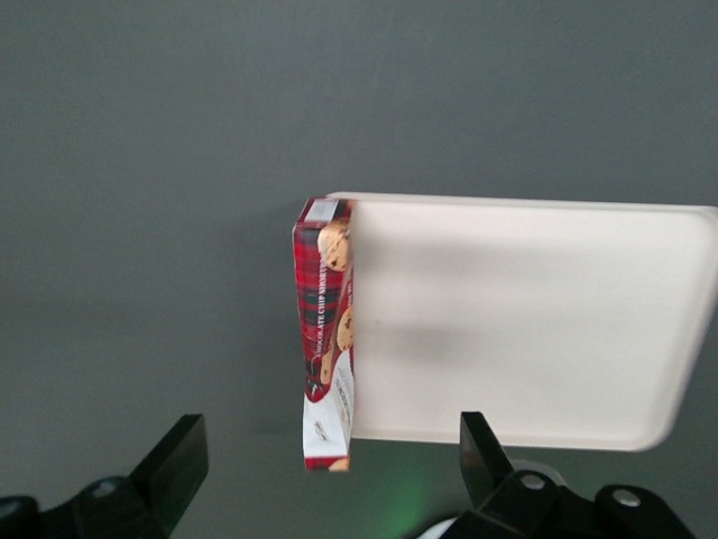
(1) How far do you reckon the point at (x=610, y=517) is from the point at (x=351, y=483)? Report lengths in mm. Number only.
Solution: 501
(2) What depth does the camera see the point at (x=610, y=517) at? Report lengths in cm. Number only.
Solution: 9.1
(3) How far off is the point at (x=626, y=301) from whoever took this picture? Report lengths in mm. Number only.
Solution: 441
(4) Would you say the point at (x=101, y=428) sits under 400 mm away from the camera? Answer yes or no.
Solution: No
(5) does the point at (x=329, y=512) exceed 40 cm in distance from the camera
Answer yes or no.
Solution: Yes
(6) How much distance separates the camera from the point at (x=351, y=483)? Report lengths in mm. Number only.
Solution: 541
